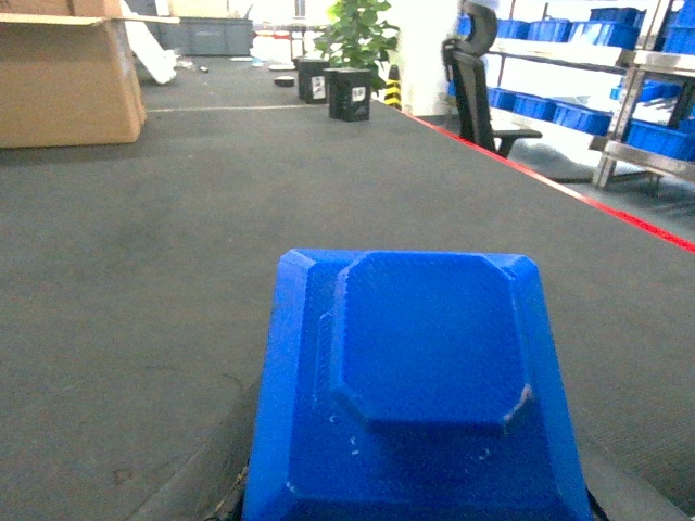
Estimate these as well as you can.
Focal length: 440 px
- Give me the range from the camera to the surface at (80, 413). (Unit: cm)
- Roughly 34.6 cm
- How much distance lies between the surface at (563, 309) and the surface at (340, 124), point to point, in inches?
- Roughly 35.2 in
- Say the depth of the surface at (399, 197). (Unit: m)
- Roughly 0.782 m
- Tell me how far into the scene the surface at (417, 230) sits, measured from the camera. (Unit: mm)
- Roughly 667 mm
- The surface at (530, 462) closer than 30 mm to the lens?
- No
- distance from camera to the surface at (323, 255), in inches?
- Roughly 2.9 in
